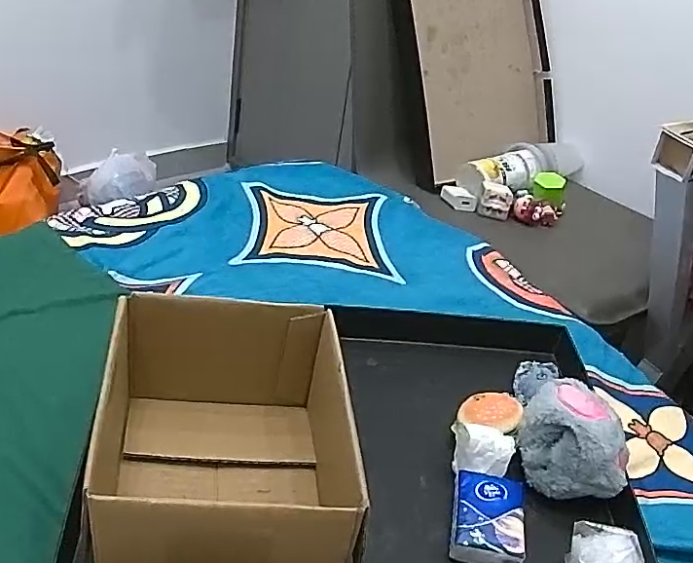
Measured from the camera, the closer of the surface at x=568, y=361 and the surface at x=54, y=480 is the surface at x=54, y=480.
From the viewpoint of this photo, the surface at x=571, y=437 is 50.0 cm away.
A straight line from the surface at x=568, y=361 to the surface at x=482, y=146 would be 55.1 cm long.
